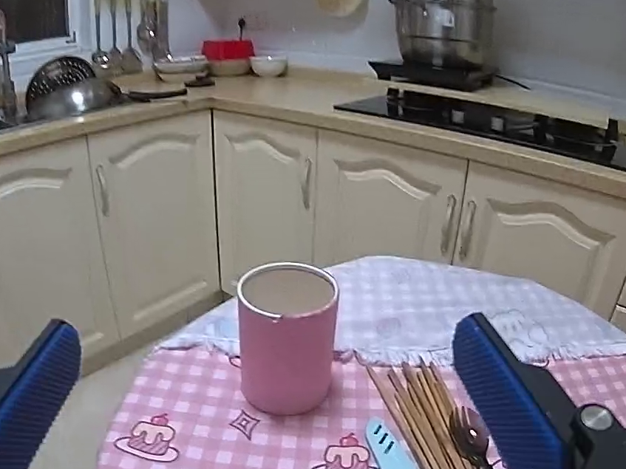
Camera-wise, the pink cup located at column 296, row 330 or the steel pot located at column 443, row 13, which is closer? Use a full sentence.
Between the steel pot located at column 443, row 13 and the pink cup located at column 296, row 330, the nearer to the camera turns out to be the pink cup.
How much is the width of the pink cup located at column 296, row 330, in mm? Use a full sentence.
The physical width of the pink cup located at column 296, row 330 comes out to 74 mm.
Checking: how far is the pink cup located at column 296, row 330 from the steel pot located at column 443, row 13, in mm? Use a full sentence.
The distance from the pink cup located at column 296, row 330 to the steel pot located at column 443, row 13 is 998 mm.
